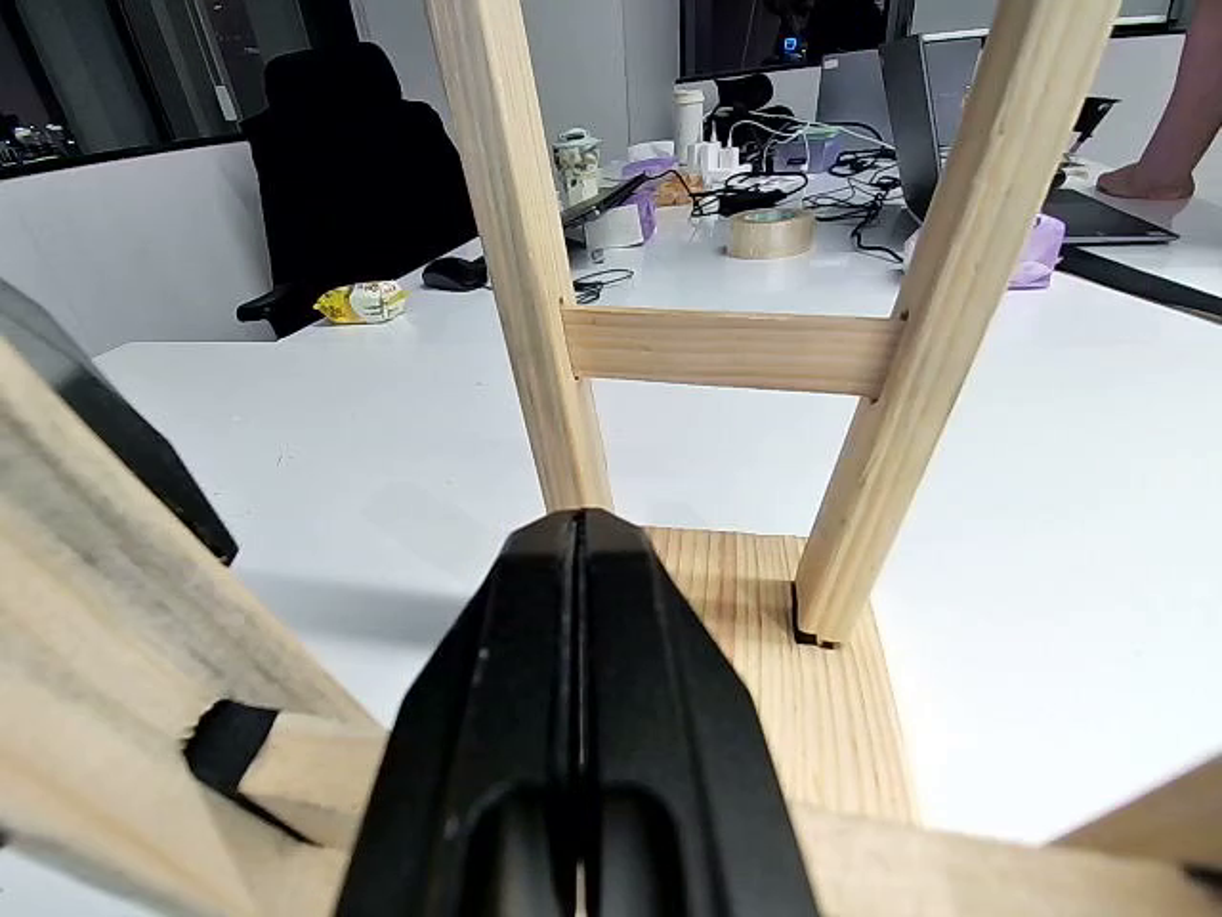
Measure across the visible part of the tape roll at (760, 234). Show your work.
True span: about 10.5 cm
Edges: (732, 234), (812, 234)
Apparent span = 812 - 732 = 80 px
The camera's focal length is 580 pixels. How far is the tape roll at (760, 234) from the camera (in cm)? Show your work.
Depth = focal length * true span / apparent span = 580 * 10.5 / 80 = 76.1 cm
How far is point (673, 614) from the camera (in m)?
0.069
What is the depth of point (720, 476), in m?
0.359
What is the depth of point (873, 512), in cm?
20.0
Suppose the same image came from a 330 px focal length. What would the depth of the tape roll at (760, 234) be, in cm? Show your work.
Depth = focal length * true span / apparent span = 330 * 10.5 / 80 = 43.3 cm
